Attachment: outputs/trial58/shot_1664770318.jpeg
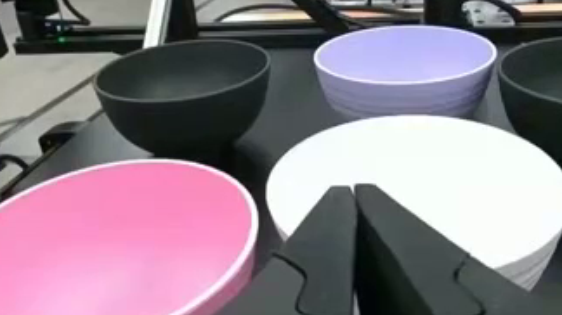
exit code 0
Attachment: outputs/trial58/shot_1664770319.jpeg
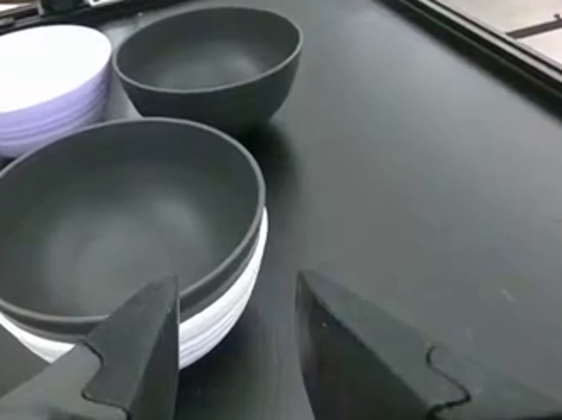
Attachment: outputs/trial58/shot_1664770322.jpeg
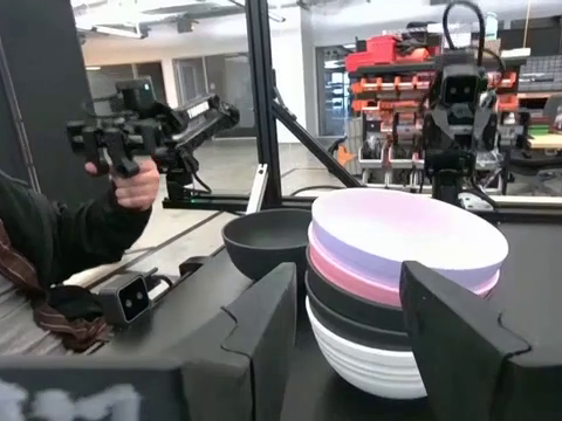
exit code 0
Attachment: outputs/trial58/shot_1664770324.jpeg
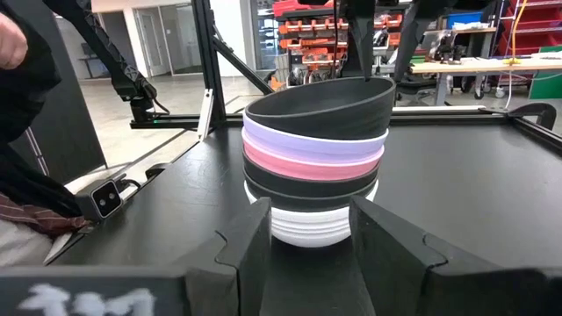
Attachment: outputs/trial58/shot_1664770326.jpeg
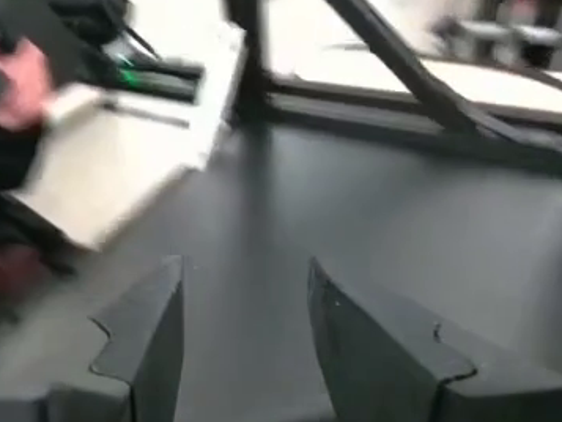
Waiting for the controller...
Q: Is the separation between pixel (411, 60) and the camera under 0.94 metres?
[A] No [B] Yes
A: [B] Yes
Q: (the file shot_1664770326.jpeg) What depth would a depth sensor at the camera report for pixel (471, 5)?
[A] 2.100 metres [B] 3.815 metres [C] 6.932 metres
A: [A] 2.100 metres
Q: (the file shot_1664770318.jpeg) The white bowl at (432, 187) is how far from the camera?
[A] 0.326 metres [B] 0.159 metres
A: [A] 0.326 metres
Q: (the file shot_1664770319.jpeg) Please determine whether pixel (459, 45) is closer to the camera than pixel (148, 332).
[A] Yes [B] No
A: [B] No
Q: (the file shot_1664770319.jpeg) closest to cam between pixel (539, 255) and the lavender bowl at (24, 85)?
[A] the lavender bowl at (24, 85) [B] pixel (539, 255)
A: [B] pixel (539, 255)
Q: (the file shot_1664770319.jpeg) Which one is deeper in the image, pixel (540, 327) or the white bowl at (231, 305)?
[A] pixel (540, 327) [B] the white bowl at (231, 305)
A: [A] pixel (540, 327)
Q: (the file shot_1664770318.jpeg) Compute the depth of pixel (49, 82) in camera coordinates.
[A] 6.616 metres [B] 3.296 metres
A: [B] 3.296 metres
